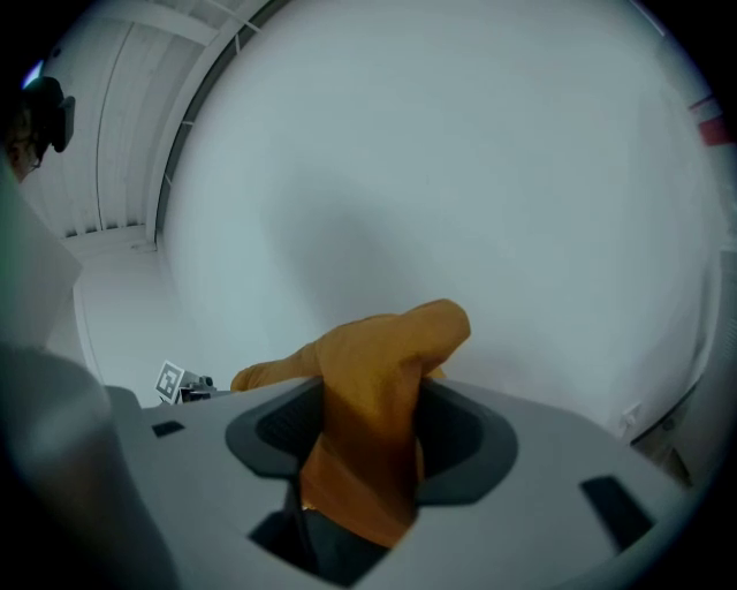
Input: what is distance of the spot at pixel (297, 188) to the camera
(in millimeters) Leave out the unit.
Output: 371
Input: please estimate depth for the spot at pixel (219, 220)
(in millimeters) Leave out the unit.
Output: 545
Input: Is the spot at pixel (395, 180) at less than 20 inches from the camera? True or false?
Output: true
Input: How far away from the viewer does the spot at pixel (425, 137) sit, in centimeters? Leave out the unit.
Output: 24.4
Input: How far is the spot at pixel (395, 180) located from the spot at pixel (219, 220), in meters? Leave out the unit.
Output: 0.709
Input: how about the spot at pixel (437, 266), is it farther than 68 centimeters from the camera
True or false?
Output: false
